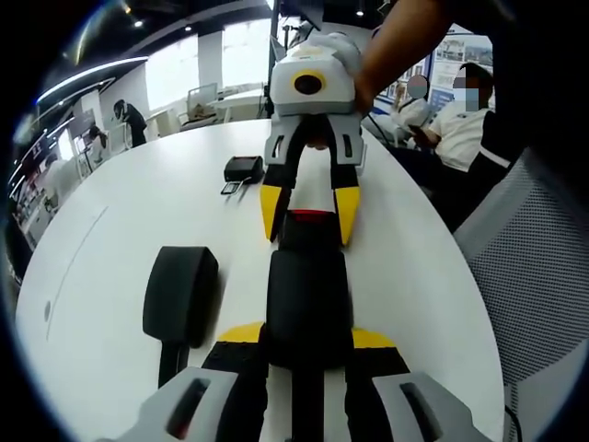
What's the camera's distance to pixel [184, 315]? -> ~4.0 in
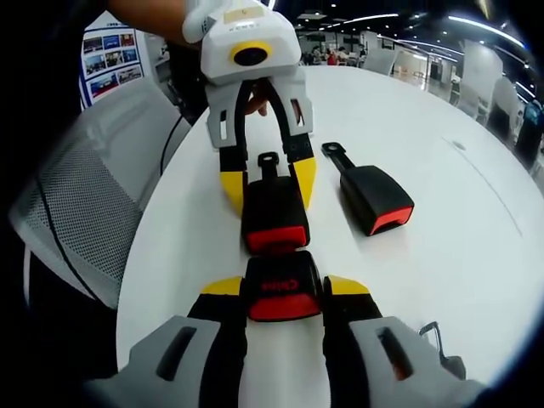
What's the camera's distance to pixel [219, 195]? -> ~8.4 in
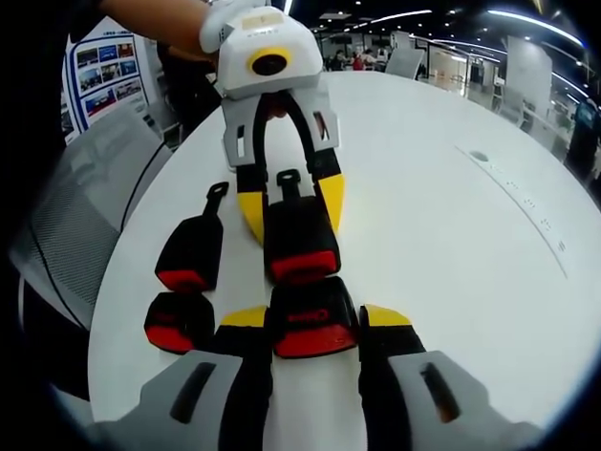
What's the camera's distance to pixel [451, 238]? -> ~6.0 in
